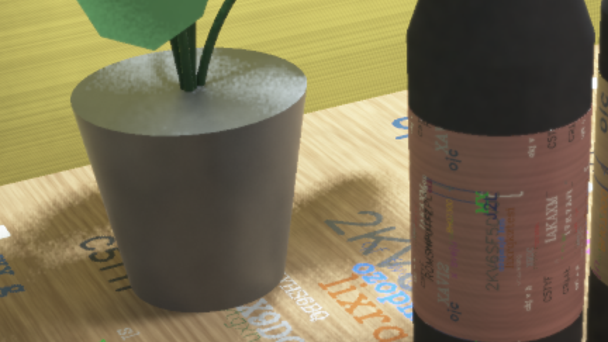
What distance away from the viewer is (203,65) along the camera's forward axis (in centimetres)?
56.8

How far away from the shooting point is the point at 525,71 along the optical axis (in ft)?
1.40

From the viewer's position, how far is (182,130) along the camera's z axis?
531 mm

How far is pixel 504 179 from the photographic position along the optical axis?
44.1 cm

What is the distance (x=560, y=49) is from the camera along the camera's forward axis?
0.43 metres

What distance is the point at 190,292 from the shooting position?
1.868 ft

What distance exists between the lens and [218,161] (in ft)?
1.76

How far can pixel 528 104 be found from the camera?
1.414 ft

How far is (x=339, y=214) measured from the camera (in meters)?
0.65
